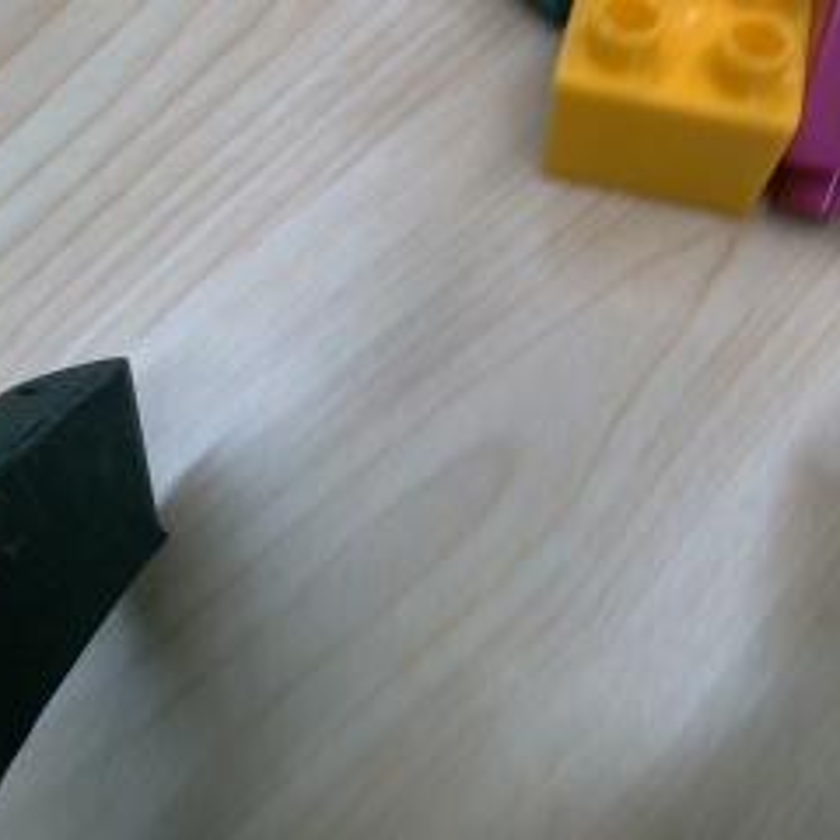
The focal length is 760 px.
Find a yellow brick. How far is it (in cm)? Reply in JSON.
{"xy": [677, 110], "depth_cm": 9.7}
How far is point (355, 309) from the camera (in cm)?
10.7
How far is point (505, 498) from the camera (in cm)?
9.7
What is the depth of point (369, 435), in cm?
10.0
